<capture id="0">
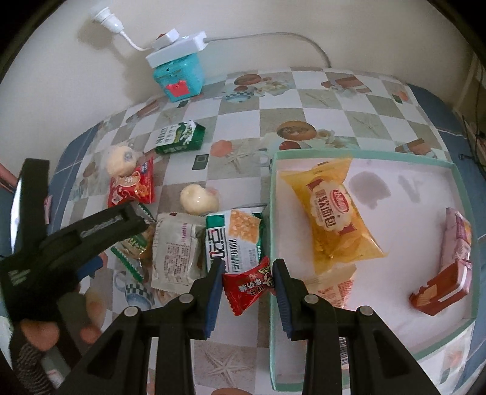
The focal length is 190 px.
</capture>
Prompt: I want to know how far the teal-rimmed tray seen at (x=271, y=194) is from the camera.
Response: 0.167 meters

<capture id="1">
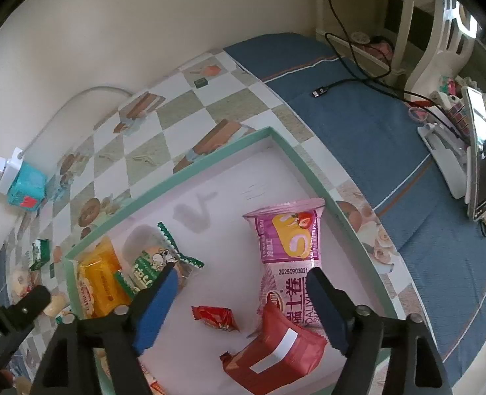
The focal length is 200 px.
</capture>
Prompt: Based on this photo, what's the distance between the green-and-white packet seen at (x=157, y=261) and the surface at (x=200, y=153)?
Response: 0.125 meters

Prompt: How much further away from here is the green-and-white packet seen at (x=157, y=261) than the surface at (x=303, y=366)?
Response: 0.069 meters

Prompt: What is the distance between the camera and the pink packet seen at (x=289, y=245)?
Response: 0.130 meters

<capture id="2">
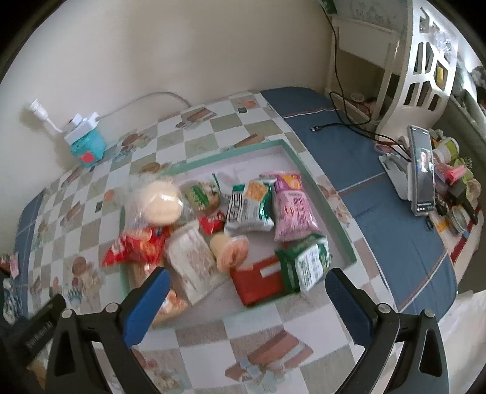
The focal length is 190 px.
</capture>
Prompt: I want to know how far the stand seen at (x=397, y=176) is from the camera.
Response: 0.279 meters

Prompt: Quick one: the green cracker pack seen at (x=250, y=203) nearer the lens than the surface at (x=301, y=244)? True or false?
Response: false

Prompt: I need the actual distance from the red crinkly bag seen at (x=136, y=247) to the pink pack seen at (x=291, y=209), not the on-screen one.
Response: 0.180 meters

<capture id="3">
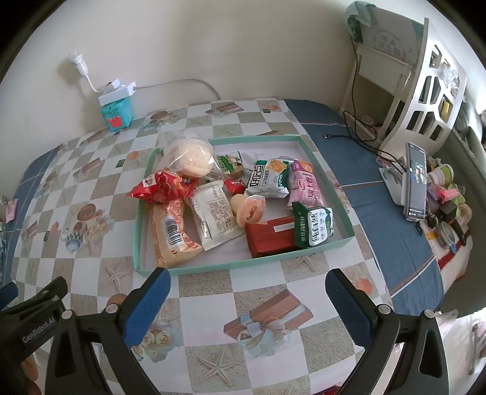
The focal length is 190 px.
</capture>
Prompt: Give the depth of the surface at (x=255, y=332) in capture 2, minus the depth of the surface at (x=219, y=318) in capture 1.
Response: 0.058 meters

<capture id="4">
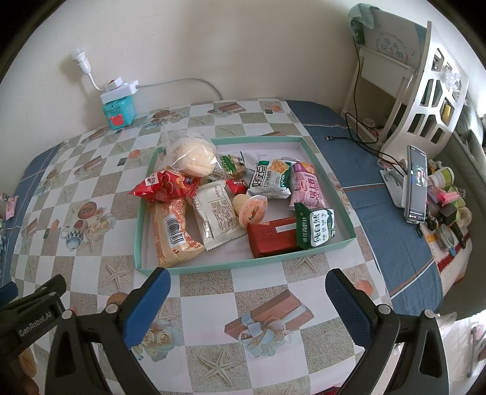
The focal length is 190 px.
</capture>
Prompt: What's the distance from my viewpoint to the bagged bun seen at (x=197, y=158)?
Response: 0.228 meters

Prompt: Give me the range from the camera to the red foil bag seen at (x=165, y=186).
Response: 0.203 meters

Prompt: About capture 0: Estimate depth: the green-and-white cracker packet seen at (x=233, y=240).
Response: 0.162 meters

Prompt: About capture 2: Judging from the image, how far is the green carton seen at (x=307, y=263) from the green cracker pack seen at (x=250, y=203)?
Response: 0.100 meters

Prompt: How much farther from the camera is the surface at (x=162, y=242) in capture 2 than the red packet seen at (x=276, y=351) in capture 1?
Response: 0.105 meters

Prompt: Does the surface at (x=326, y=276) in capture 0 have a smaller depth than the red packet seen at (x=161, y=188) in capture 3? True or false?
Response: true

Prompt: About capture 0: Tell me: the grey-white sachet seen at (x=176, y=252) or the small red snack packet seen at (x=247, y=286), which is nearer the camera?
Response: the small red snack packet

